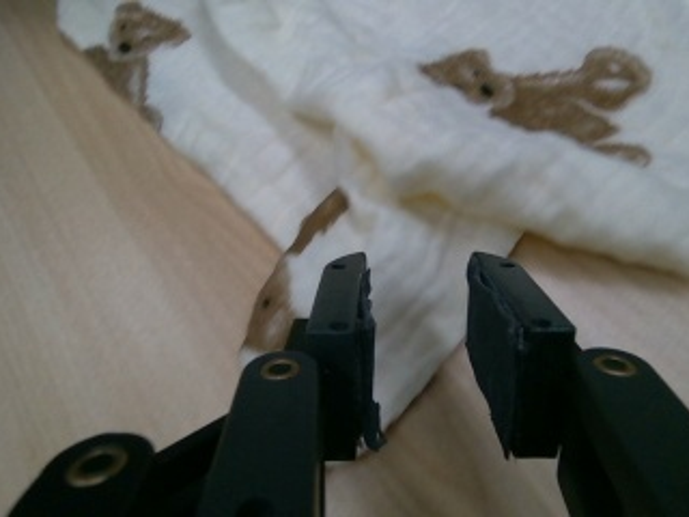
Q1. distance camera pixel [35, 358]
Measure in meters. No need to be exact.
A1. Around 0.15 m.

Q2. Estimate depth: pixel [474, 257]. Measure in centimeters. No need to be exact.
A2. Maybe 9 cm.

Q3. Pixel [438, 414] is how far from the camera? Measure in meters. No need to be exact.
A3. Its depth is about 0.12 m.

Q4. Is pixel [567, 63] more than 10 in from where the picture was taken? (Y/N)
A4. N

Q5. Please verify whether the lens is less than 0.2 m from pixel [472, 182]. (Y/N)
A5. Y

